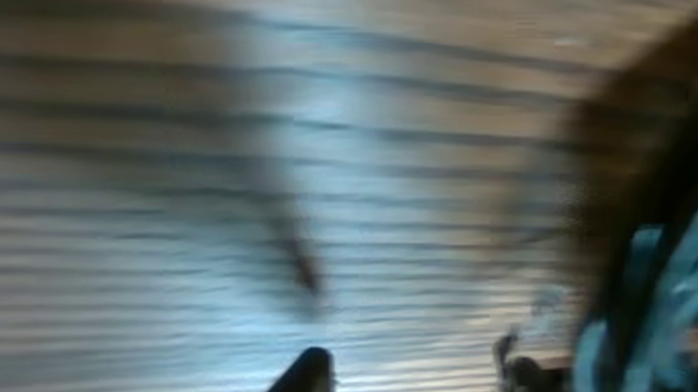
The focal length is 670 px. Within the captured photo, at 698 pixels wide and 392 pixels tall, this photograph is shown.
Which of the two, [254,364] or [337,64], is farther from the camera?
[254,364]

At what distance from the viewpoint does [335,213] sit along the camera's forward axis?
0.276 ft

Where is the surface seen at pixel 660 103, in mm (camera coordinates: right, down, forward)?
(38, -11, 76)

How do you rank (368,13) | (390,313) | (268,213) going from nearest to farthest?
1. (368,13)
2. (268,213)
3. (390,313)

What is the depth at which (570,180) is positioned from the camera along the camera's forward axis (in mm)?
85

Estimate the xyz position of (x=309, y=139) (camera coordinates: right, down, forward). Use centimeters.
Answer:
(-0.4, -0.6, 7.4)

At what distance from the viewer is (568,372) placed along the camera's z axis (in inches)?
5.09

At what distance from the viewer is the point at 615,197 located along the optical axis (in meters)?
0.09

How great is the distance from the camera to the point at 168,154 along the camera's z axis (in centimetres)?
7.4

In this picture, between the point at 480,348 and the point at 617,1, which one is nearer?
the point at 617,1

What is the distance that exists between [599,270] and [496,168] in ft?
0.11

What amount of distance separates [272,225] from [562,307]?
5.4cm

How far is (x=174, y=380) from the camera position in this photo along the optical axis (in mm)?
110

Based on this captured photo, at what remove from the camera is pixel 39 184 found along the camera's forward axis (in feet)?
0.25

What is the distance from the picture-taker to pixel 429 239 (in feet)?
0.30

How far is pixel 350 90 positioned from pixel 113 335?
5.3 centimetres

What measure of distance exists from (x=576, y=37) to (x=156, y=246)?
5.5 centimetres

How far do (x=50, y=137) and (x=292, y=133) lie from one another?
2.4 centimetres

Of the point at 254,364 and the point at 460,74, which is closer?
the point at 460,74

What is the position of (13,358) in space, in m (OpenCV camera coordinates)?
(-0.046, 0.022, 0.100)

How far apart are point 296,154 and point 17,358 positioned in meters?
0.05

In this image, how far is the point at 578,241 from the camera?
0.10 meters

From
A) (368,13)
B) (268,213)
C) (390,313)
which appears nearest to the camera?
(368,13)
